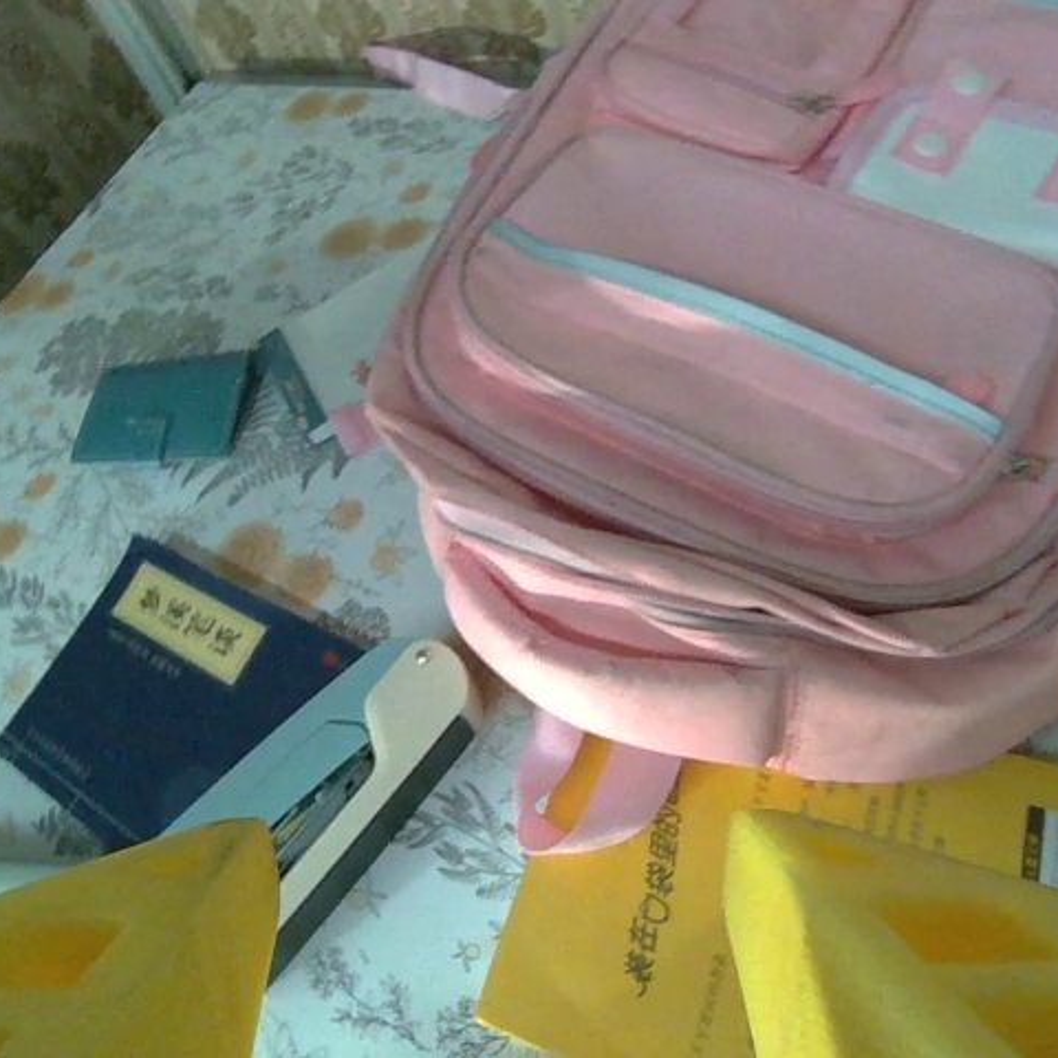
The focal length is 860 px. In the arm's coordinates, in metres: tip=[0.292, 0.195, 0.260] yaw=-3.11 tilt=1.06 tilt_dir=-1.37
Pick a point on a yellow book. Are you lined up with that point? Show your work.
Yellow book: pixel (660, 948)
Where the gripper would land if it went straight down: (700, 1020)
Error right in the image: about -0.010 m
Error up in the image: about 0.021 m
Image right, in the arm's axes = (cos(yaw), sin(yaw)) = (cos(-3.11), sin(-3.11)) = (-1.000, -0.032)
Image up, in the arm's axes = (-sin(yaw), cos(yaw)) = (0.032, -1.000)
Move = error right * image right + error up * image up = -0.010 * (-1.000, -0.032) + 0.021 * (0.032, -1.000) = (0.011, -0.021) m
New position = tip + move = (0.292, 0.195) + (0.011, -0.021) = (0.303, 0.174) m
Distance to move = sqrt(0.011^2 + (-0.021)^2) = 0.024 m
Lined up (within 0.02 m)? 0.024 >= 0.02, so no
